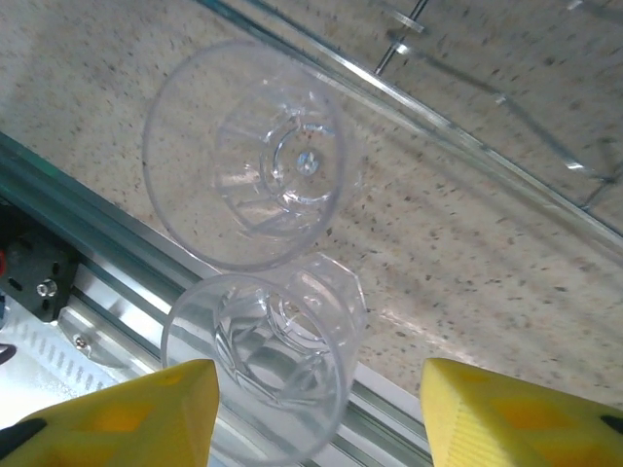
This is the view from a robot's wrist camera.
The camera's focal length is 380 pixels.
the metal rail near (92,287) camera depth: 0.30 m
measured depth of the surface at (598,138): 0.18 m
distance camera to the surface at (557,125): 0.18 m
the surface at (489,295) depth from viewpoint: 0.20 m
